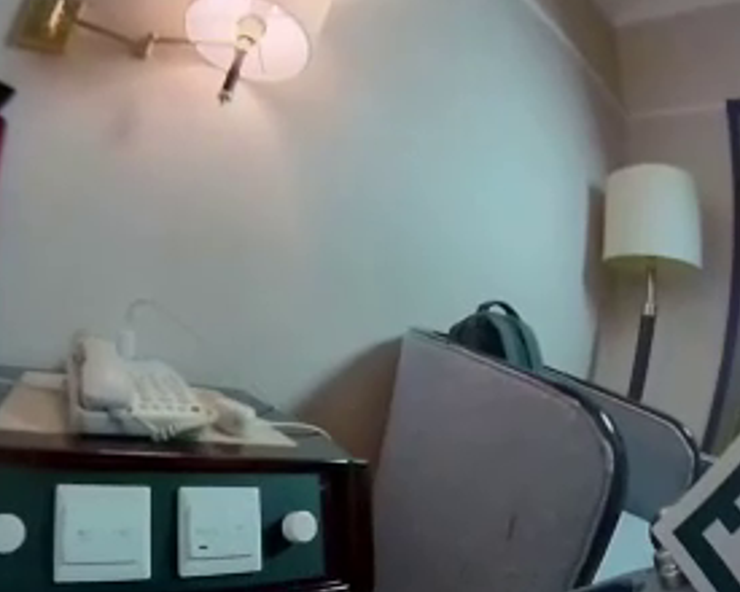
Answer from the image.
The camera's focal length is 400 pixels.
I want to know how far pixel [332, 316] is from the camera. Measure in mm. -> 1002 mm
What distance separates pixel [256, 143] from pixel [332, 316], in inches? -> 16.9 in
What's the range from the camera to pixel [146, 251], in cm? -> 72.0 cm
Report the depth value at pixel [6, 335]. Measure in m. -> 0.540 m
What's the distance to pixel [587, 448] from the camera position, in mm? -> 577 mm
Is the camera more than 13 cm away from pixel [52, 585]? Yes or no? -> Yes
